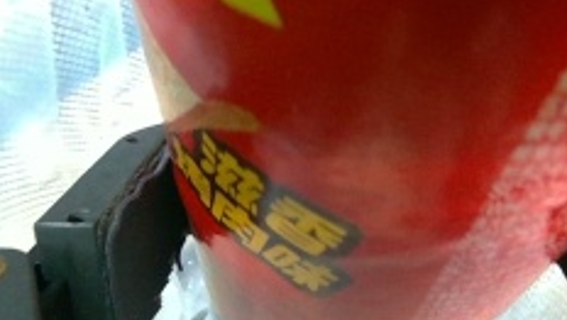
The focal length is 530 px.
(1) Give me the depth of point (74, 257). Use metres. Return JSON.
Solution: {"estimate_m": 0.072}
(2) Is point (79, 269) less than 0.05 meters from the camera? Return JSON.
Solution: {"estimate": false}
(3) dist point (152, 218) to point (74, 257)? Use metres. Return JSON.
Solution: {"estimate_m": 0.014}
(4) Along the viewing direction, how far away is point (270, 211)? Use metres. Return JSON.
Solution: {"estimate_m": 0.061}
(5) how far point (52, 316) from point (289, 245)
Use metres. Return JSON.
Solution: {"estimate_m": 0.031}
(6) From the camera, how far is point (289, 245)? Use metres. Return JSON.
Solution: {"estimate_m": 0.064}
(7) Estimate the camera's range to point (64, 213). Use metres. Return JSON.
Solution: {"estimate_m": 0.074}
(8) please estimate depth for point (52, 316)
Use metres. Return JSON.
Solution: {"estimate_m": 0.069}
